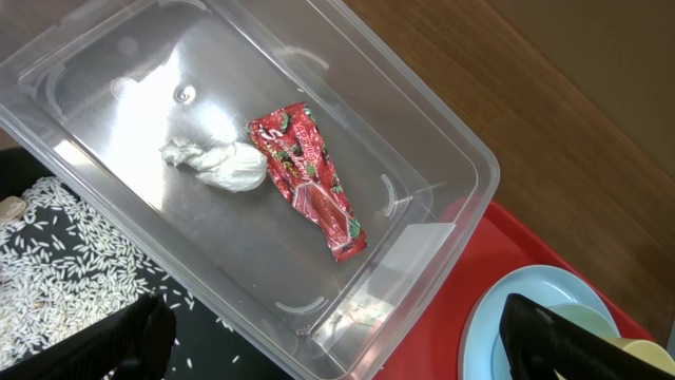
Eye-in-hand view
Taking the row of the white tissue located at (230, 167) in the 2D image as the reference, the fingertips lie below it.
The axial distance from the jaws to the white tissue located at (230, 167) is 15.6 cm.
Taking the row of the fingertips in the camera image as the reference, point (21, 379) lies below it.
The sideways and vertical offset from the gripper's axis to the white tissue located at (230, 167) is 7.7 cm left and 2.0 cm down.
